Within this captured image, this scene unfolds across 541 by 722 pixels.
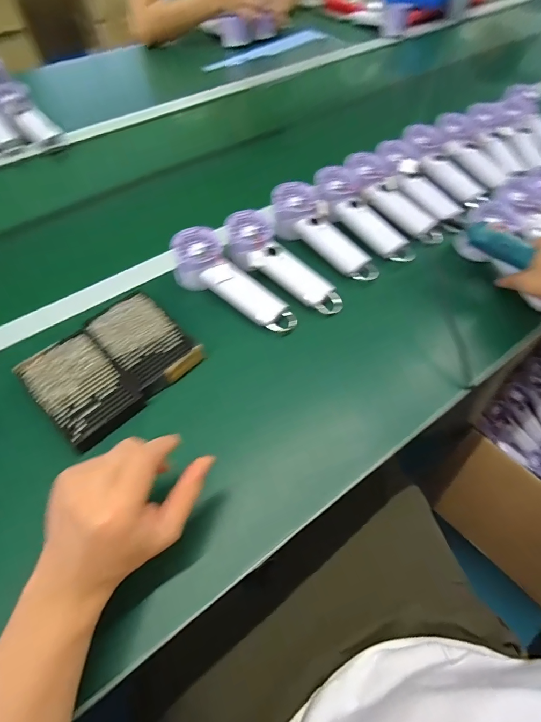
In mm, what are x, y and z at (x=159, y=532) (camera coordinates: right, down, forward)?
(-88, 136, 294)

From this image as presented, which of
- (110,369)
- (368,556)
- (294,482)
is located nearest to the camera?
(110,369)

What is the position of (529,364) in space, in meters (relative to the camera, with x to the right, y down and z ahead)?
(0.731, 0.010, 1.045)

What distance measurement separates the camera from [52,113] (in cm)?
220.3

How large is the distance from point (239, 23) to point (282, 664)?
1444 mm

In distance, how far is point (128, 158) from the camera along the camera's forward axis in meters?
1.106

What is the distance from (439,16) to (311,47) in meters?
0.506

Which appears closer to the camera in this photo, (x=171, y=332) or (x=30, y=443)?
(x=171, y=332)

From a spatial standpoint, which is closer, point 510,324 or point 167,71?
point 510,324

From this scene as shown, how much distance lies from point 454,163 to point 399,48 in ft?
2.827

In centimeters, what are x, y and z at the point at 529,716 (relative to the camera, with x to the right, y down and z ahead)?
(18.6, 25.4, 26.6)

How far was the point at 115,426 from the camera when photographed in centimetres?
41.6

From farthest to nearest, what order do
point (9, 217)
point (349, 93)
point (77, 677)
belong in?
point (349, 93), point (9, 217), point (77, 677)

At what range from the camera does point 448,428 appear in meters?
0.779

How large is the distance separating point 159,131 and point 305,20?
2.010 feet

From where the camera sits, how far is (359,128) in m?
1.338

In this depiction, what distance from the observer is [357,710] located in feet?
1.126

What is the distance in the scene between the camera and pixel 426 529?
532mm

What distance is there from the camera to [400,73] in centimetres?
126.0

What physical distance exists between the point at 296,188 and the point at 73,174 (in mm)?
797

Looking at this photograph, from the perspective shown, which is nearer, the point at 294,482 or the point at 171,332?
the point at 171,332

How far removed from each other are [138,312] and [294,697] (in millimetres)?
517

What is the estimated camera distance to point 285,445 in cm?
59.8
